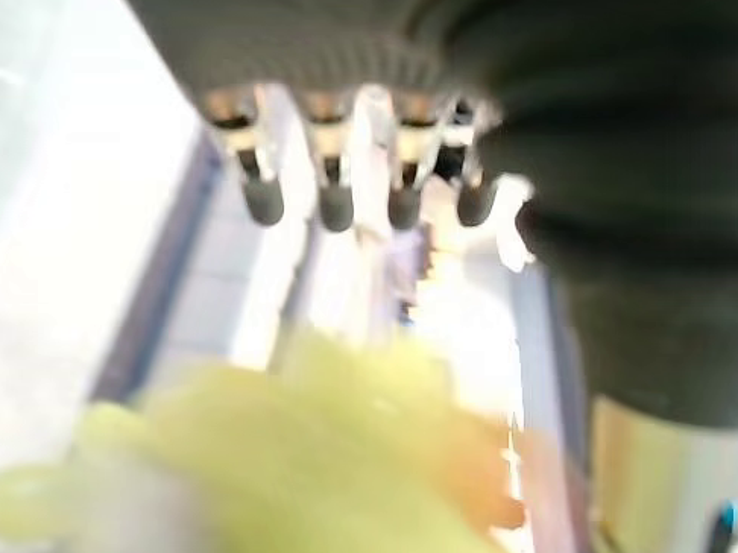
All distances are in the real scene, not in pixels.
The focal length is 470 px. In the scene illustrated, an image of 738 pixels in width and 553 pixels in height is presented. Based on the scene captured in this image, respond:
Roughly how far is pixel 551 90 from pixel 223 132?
5.08 inches

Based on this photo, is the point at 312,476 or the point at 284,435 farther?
the point at 284,435

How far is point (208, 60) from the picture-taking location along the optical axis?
0.447 ft

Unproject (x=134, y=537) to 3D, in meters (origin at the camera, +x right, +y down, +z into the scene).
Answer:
(-0.055, 0.061, 0.107)

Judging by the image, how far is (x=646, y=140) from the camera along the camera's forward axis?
0.079 m

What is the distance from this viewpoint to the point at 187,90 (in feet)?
0.530

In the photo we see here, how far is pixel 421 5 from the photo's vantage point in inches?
3.79

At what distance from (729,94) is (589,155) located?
0.79 inches

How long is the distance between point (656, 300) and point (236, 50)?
11.3cm

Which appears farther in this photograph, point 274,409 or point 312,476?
point 274,409

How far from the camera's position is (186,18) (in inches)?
4.64

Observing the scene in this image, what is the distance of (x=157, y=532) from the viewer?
0.108 meters

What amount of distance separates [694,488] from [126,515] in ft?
0.472

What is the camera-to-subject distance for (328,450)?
0.294ft

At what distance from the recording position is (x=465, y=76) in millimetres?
102

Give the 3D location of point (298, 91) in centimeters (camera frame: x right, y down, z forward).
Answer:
(-2.1, -5.5, 15.2)

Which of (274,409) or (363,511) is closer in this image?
(363,511)

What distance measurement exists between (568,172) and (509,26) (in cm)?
2.7

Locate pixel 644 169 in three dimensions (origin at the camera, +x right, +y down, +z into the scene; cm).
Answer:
(4.5, -1.7, 8.1)

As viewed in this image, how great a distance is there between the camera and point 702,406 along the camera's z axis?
0.105m

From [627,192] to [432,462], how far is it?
0.062m
